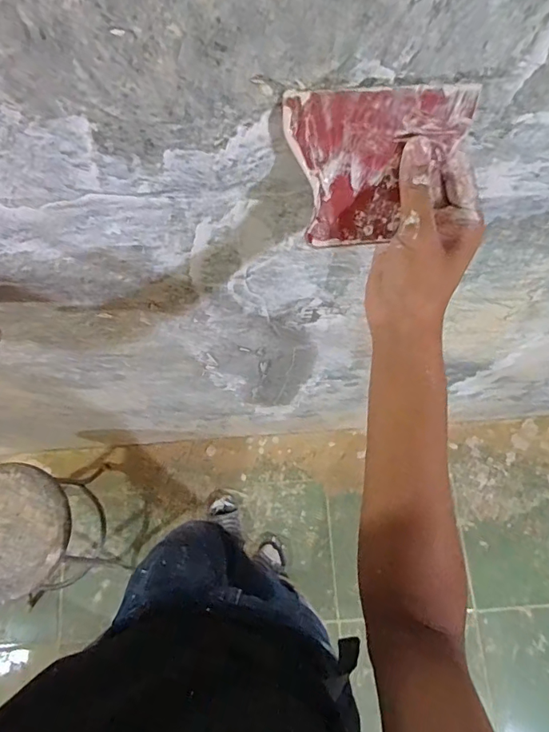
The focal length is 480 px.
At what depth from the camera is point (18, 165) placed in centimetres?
34.1

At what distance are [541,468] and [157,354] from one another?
138.2cm

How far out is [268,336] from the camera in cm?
70.5

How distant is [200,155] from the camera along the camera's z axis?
341 millimetres

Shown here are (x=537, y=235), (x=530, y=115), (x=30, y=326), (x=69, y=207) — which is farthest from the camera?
(x=30, y=326)

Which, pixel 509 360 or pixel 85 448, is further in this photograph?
pixel 85 448

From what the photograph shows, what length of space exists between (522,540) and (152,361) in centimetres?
133.6

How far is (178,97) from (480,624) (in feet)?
5.301

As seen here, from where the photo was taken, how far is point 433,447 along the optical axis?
1.205 ft

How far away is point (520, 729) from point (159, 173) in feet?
5.657

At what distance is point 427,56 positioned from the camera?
278 millimetres

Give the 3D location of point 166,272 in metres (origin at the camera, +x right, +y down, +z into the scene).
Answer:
(-0.113, -0.097, 0.502)

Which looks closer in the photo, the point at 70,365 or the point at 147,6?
the point at 147,6

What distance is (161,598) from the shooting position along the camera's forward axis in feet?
1.870

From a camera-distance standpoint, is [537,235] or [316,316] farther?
[316,316]

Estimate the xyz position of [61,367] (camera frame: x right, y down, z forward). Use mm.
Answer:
(-354, 3, 799)

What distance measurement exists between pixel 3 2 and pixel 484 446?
1.640m

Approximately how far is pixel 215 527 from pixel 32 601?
0.832m

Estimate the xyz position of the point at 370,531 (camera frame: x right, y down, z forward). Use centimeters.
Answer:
(7.9, 13.6, 39.5)

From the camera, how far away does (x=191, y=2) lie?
241mm

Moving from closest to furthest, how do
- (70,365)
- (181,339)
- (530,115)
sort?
(530,115), (181,339), (70,365)

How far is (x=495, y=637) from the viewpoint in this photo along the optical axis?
4.660 feet

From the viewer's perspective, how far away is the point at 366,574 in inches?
15.81
